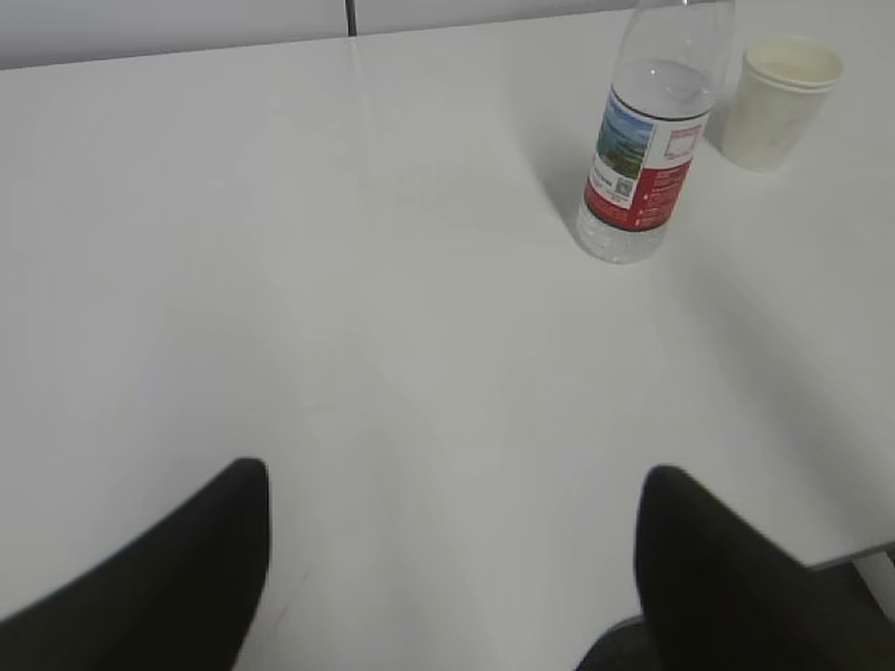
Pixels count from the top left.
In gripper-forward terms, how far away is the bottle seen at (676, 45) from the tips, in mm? 299 mm.
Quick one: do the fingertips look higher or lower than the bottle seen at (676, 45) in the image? Lower.
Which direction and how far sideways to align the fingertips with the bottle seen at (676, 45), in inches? Right 4.6 in.
